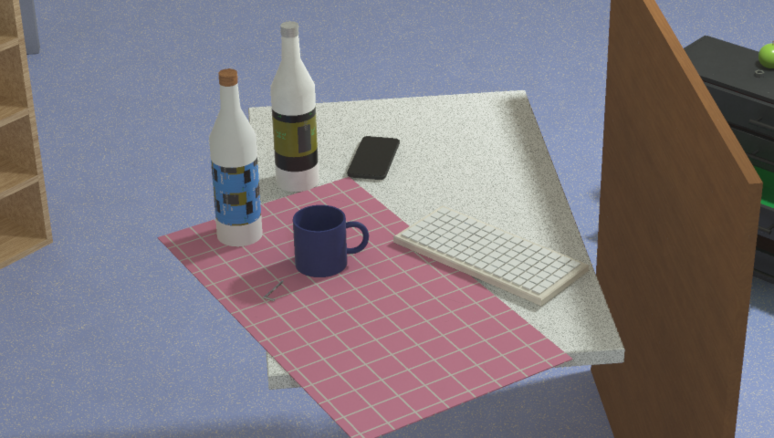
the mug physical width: 0.12 m
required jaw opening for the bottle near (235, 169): 0.07 m
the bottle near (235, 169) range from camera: 2.73 m
